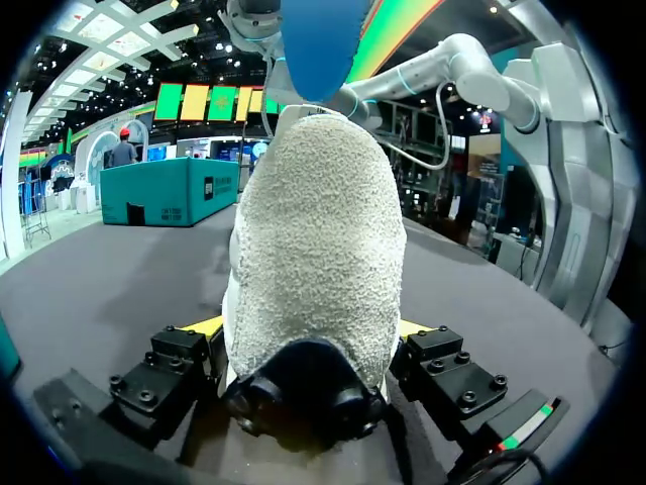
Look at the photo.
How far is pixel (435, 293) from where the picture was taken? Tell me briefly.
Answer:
Around 21.4 centimetres.
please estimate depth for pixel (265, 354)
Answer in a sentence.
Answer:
It's roughly 5.9 centimetres from the lens.
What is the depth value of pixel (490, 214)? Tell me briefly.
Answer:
168.9 centimetres from the camera.
